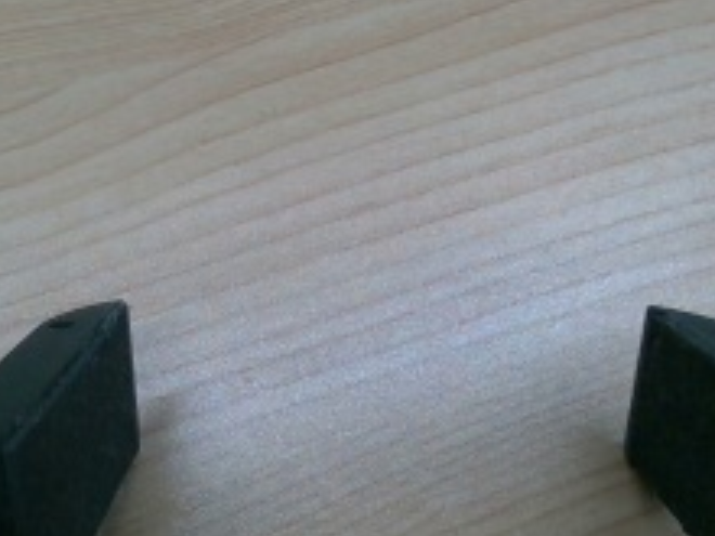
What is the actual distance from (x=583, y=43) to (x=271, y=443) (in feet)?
0.353

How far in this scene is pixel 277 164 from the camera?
0.438 feet

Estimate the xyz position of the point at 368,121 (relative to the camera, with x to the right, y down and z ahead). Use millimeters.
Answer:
(2, -28, 140)

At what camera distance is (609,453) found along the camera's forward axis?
0.382 ft

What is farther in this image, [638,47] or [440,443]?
[638,47]

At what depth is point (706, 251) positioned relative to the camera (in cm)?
13.6

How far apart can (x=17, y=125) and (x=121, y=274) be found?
38mm

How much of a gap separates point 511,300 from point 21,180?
3.56 inches

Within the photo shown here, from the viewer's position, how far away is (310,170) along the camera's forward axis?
134mm

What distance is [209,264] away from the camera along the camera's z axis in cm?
12.2

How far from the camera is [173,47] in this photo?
0.143 m

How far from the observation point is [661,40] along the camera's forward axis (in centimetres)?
15.9

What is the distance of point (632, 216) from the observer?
13.8 cm

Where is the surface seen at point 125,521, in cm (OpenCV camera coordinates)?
(-3.4, 3.7, 9.8)

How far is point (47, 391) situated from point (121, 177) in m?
0.071

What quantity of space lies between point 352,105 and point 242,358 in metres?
0.057

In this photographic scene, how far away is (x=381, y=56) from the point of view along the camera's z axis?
0.148 meters

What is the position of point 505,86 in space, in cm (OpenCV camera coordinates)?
(3.0, -3.7, 14.8)

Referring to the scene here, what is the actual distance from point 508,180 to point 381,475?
0.062m
